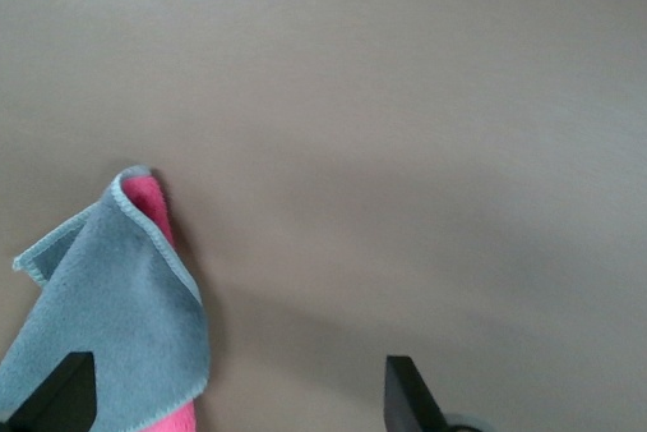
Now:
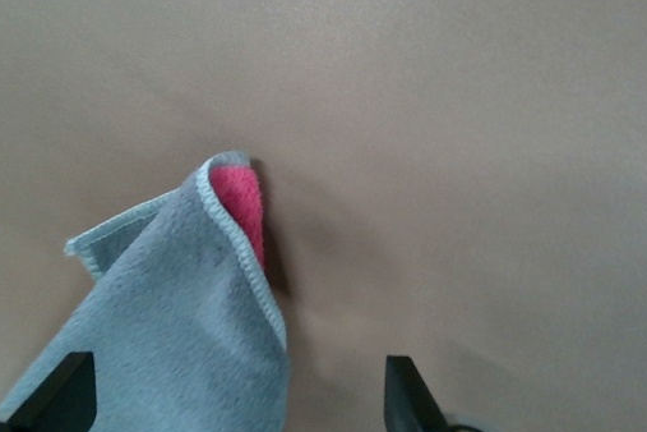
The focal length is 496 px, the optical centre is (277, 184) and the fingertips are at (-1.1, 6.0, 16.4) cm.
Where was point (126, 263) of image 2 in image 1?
[68, 265]
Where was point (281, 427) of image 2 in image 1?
[208, 361]
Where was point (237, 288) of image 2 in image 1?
[156, 264]
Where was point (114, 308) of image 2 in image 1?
[62, 303]
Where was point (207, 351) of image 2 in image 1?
[142, 319]
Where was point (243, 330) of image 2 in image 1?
[166, 294]
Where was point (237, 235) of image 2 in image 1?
[150, 226]
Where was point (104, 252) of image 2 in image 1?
[45, 263]
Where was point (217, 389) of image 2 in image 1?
[155, 344]
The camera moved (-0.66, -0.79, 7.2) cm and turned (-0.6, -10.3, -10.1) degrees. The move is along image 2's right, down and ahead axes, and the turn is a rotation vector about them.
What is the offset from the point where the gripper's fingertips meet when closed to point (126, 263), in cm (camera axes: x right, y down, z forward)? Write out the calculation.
In image 1: (68, 265)
Lens distortion: small
Corrected for the turn = (68, 265) rotated by (0.6, 10.3, 10.1) degrees = (157, 227)
Shift in y = 227 - 263 = -36 px
Pixels from centre = 227 - 184 = 43 px
Depth = (focal length × move down - pixels from centre × move ahead) / shift = (496 × (-0.79) - 43 × 7.2) / (-36) = (-391.84 - 309.6) / (-36) = -701.44 / (-36) = 19.5 cm
Right of the camera = (x - centre x) × depth / focal length = (126 - 277) × 19.5 / 496 = -5.9 cm
Down from the camera = (y - centre y) × depth / focal length = (263 - 184) × 19.5 / 496 = 3.1 cm
Offset = (right, down, depth) - fingertips = (-5.9, 3.1, 19.5) - (-1.1, 6.0, 16.4) = (-4.8, -2.9, 3.1) cm
Between the fingers? no
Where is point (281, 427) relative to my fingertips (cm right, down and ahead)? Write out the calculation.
In image 1: (208, 361)
Lens distortion: small
Corrected for the turn = (208, 361) rotated by (0.6, 10.3, 10.1) degrees = (268, 346)
Shift in y = 346 - 427 = -81 px
Pixels from centre = 346 - 184 = 162 px
Depth = (focal length × move down - pixels from centre × move ahead) / shift = (496 × (-0.79) - 162 × 7.2) / (-81) = (-391.84 - 1166.4) / (-81) = -1558.24 / (-81) = 19.2 cm
Right of the camera = (x - centre x) × depth / focal length = (281 - 277) × 19.2 / 496 = 0.2 cm
Down from the camera = (y - centre y) × depth / focal length = (427 - 184) × 19.2 / 496 = 9.4 cm
Offset = (right, down, depth) - fingertips = (0.2, 9.4, 19.2) - (-1.1, 6.0, 16.4) = (1.3, 3.4, 2.8) cm
Between the fingers? no
